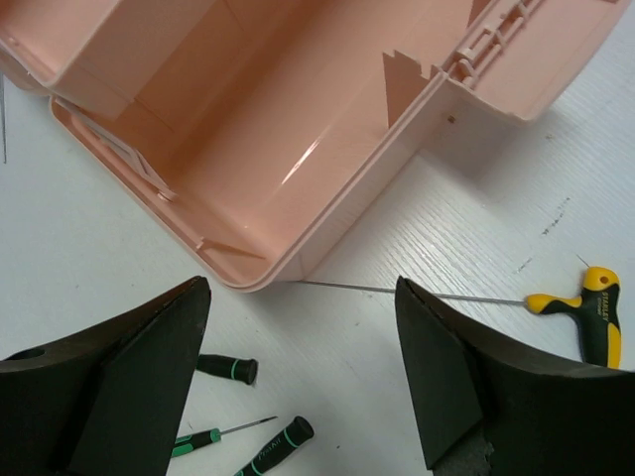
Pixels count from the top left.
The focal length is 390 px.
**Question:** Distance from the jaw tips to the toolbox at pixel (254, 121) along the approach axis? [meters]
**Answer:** Roughly 0.228 meters

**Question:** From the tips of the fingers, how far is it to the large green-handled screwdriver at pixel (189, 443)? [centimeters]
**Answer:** Roughly 22.6 centimeters

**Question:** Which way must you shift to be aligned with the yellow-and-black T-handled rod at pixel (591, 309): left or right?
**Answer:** Right

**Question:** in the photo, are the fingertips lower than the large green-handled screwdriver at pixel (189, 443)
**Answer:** No

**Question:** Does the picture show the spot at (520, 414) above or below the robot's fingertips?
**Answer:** Below

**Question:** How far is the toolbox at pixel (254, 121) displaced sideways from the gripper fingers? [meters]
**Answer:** Left by 0.053 meters

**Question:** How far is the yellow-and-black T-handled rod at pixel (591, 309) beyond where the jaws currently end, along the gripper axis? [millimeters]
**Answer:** Roughly 46 millimeters

